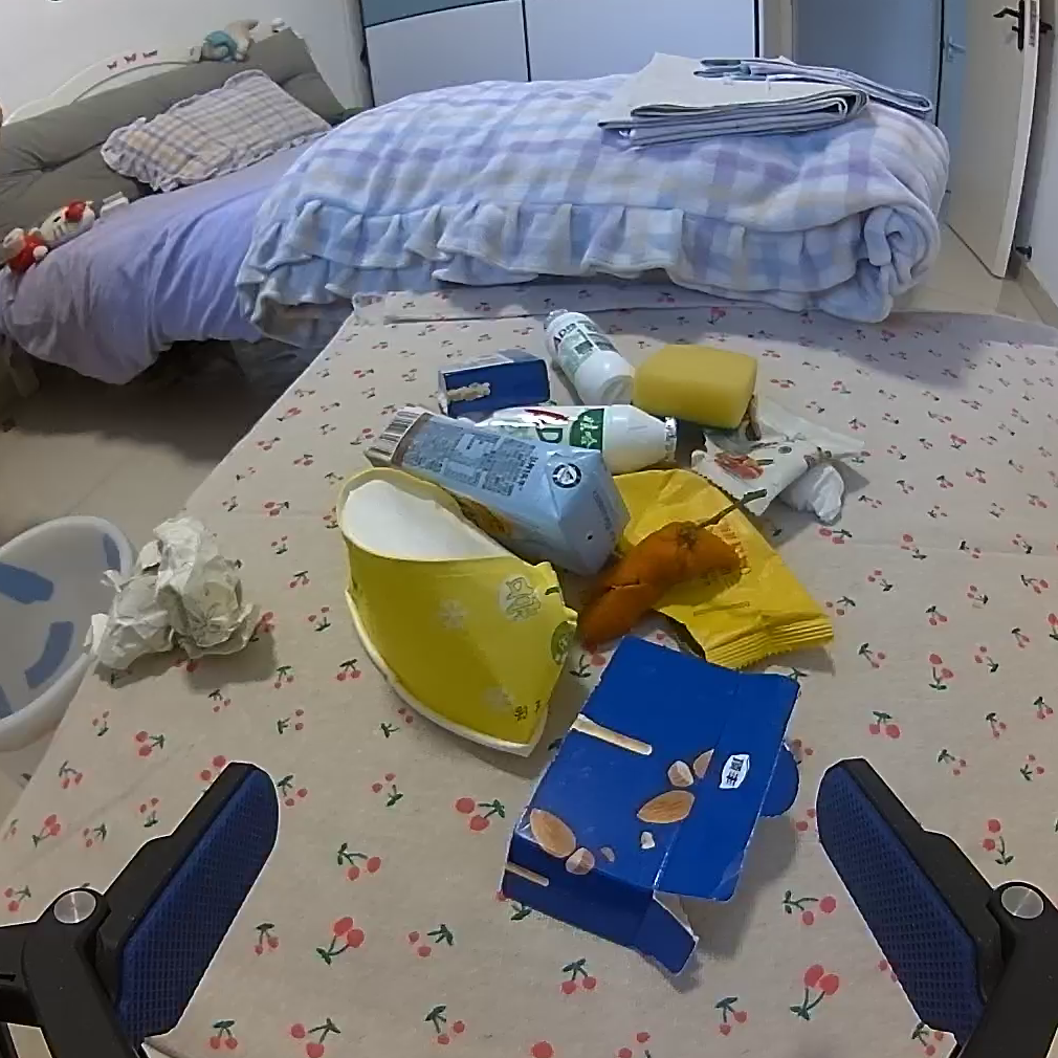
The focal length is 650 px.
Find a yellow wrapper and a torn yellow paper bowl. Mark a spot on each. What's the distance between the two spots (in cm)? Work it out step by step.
Yellow wrapper: at (758, 614), depth ≈ 25.0 cm
Torn yellow paper bowl: at (468, 629), depth ≈ 20.7 cm
Offset in the image plane ≈ 11.0 cm
Depth offset = 25.0 − 20.7 = 4.3 cm
Total distance = √(offset in the image plane² + depth offset²) = √(11.0² + 4.3²) = 11.8 cm
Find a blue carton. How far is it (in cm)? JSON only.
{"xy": [648, 803], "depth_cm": 19.2}
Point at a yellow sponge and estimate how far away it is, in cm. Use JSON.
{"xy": [706, 387], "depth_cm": 32.5}
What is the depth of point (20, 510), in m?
0.936
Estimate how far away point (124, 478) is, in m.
0.960
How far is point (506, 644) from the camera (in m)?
0.211
